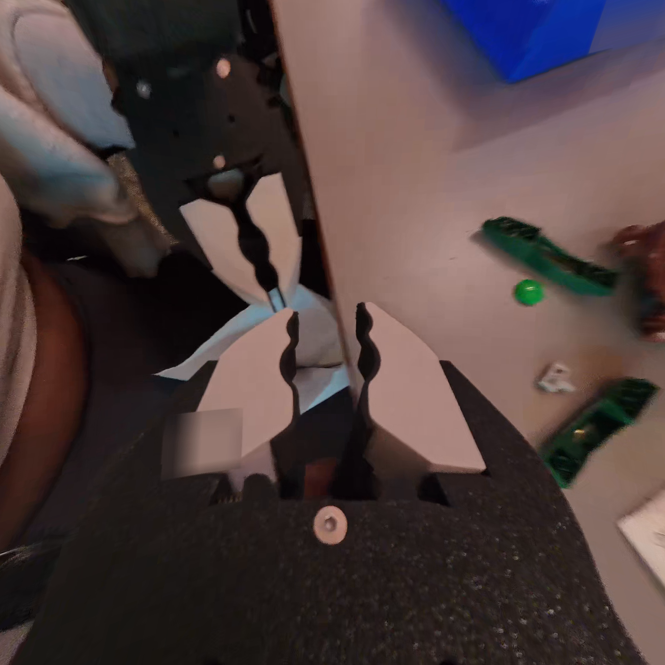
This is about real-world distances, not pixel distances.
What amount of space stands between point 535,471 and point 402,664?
4.6 cm

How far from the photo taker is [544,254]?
169mm

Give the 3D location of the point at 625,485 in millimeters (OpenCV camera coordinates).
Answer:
(155, 81, 148)

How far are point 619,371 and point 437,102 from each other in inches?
8.58

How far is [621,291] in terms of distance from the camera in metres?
0.175

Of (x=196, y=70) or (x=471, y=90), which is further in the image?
(x=471, y=90)

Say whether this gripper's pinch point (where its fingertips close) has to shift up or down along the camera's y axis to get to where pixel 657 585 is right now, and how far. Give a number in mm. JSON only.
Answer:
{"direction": "down", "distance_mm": 135}

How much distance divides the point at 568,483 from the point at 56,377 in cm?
31.2

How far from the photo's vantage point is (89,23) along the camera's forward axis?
78mm

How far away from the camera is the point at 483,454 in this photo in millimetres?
65

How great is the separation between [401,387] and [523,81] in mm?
279

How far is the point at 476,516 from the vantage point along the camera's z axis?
54 millimetres

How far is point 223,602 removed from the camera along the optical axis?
0.041 metres

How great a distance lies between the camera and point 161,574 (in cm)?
4.3

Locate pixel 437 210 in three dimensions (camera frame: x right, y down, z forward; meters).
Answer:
(0.070, -0.081, 0.185)

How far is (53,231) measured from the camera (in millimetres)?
256

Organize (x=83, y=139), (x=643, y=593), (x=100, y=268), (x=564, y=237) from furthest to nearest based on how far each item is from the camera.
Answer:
1. (x=100, y=268)
2. (x=83, y=139)
3. (x=564, y=237)
4. (x=643, y=593)

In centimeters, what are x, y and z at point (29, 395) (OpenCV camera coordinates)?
(-19.1, 4.0, 17.6)

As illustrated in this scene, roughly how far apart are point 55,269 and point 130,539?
0.284 m

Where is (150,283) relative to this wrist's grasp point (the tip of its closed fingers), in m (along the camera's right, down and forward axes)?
(-0.188, -0.040, 0.148)

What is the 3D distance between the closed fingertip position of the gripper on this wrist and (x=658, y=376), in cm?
19.6

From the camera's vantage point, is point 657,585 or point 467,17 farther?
point 467,17

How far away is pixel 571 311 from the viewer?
0.561ft

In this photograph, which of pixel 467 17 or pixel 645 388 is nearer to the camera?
pixel 645 388

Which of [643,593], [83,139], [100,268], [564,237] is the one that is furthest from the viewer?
[100,268]

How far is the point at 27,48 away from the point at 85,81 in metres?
0.026

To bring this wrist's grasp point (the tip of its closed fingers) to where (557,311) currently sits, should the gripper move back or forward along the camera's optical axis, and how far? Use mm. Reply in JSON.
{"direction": "forward", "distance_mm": 27}
